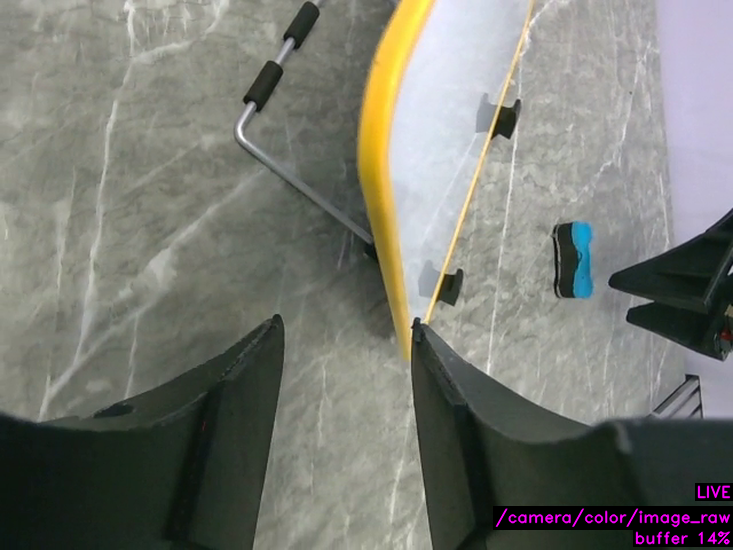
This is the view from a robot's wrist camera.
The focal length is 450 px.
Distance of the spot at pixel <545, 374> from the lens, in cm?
around 41.1 cm
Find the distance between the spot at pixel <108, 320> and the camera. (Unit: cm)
around 18.9 cm
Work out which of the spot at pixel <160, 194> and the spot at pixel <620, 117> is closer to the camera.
the spot at pixel <160, 194>
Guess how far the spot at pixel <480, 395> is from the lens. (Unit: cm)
around 8.8 cm
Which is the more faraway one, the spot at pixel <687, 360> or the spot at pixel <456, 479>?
the spot at pixel <687, 360>
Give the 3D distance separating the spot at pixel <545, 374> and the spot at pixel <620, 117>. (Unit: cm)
around 34.2 cm
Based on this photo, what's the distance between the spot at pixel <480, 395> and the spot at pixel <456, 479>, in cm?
around 1.7 cm
